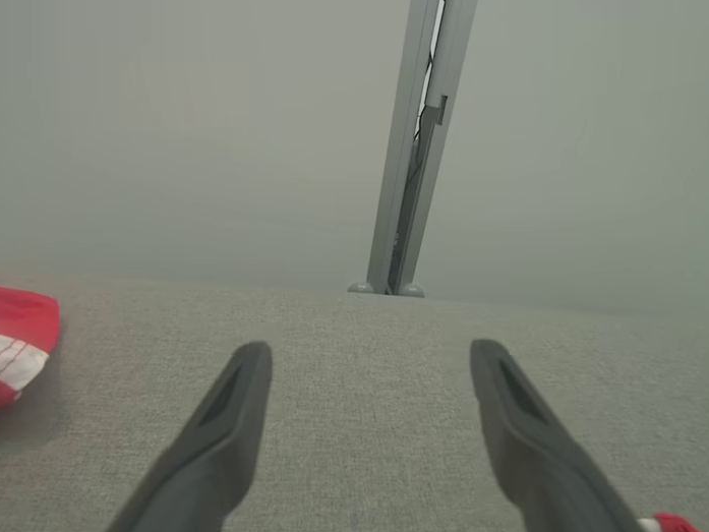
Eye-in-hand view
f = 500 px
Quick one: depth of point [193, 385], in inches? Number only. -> 10.7
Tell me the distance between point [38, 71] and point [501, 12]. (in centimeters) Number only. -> 52.4
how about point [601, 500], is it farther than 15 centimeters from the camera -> No
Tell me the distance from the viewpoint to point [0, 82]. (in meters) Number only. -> 0.589
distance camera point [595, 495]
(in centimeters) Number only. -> 6.3
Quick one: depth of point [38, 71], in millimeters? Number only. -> 587
